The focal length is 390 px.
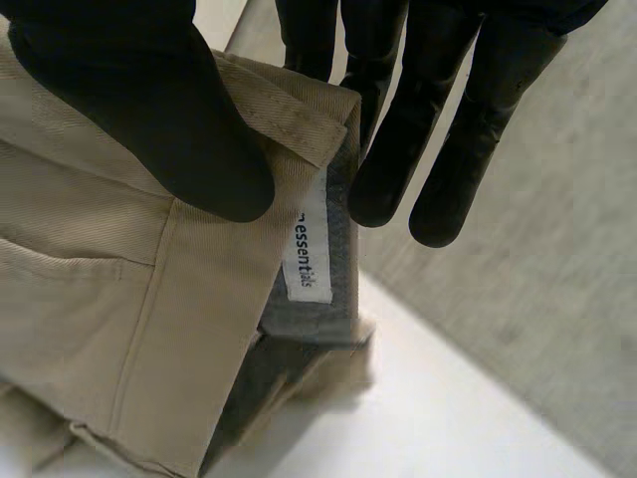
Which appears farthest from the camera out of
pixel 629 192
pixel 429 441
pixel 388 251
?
pixel 388 251

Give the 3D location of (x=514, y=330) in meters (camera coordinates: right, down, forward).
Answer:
(0.301, 0.142, 0.589)

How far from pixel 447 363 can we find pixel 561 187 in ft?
0.991

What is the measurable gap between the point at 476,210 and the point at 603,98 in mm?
222

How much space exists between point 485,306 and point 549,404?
0.533 ft

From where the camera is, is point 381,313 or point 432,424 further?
point 381,313

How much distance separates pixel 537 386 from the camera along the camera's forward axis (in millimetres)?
573

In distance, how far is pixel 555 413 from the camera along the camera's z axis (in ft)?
1.844

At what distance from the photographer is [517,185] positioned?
0.585 m

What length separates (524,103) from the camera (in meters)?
0.579

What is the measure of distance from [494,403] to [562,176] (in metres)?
0.333

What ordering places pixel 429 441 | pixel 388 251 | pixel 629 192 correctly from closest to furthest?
1. pixel 429 441
2. pixel 629 192
3. pixel 388 251

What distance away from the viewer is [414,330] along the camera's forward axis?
24.10 inches

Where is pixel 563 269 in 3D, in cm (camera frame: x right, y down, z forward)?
(35.5, 4.8, 55.6)

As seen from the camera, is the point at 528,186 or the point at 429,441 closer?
the point at 429,441

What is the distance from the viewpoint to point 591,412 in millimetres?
541

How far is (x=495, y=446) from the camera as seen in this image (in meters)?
0.447

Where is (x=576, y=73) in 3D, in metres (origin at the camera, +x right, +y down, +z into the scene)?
(0.368, -0.228, 0.545)

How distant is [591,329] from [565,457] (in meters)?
0.173

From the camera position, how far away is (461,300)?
2.055ft

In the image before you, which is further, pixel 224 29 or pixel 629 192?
pixel 224 29

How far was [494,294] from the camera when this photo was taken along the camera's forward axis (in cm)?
60.2

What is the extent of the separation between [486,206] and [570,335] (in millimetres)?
218
